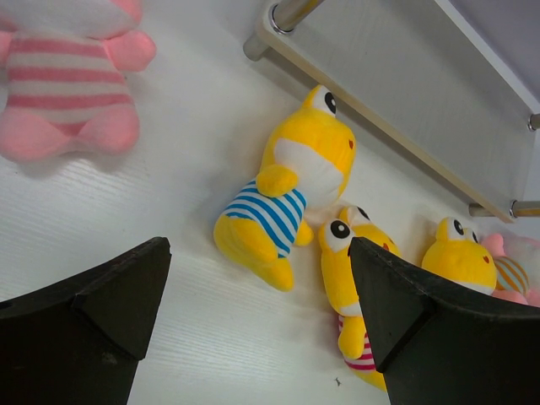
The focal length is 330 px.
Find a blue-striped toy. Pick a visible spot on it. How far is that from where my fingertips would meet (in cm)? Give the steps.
Where the fingertips would meet: at (259, 243), depth ≈ 14.9 cm
Blue-striped toy: at (308, 158), depth ≈ 30.1 cm
Forward = object depth − fingertip depth = 30.1 − 14.9 = 15.2 cm
Right of the fingertips ≈ 3.9 cm
Down from the fingertips ≈ -6.1 cm
Straight-line distance = √(forward² + right² + down²) = √(15.2² + 3.9² + (-6.1)²) = 16.8 cm
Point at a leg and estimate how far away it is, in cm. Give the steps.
Pixel: (29, 139)
Edges: (25, 161), (39, 117)
Apparent span = √((39 − 25)² + (161 − 117)²) = 46 px
Physical span ≈ 3.1 cm
Distance = focal length × physical span / apparent span = 330 × 3.1 / 46 = 22.2 cm
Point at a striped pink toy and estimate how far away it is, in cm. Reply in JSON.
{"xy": [64, 56], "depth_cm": 21.9}
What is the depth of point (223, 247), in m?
0.311
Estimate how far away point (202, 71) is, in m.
0.339
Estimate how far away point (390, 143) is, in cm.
47.1
